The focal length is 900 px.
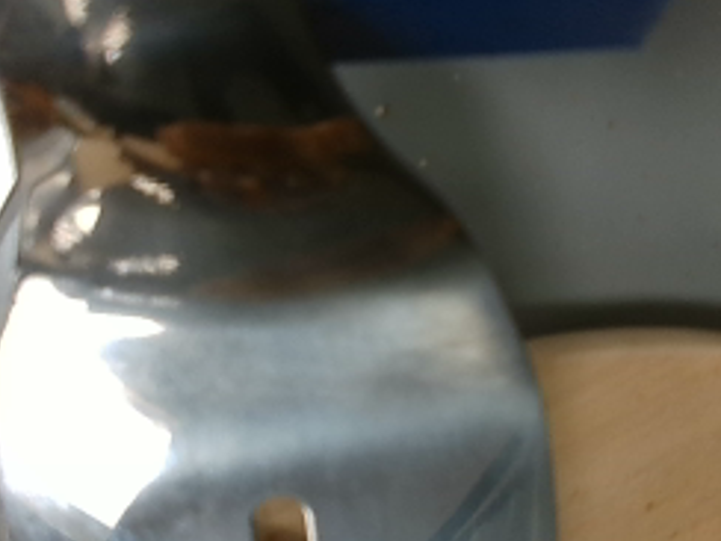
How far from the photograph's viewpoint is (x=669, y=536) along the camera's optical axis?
120 millimetres

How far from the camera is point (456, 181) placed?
0.124m

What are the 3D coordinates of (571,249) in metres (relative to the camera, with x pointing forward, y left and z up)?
(0.128, -0.030, 0.003)

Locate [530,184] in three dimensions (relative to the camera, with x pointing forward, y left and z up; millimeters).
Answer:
(126, -24, 12)

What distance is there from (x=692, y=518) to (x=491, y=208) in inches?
1.96

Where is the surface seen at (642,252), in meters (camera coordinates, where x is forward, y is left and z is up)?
(0.130, -0.041, 0.003)

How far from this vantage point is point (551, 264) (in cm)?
12.8

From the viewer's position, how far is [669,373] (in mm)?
115

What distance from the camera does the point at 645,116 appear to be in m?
0.126

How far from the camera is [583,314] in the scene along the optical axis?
13.0 cm

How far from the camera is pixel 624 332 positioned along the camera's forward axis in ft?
0.387

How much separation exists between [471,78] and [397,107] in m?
0.011

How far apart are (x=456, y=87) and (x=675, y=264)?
1.64 inches

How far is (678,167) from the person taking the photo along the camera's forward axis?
128 millimetres

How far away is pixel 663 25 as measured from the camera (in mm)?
124

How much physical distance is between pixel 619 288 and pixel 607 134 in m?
0.022
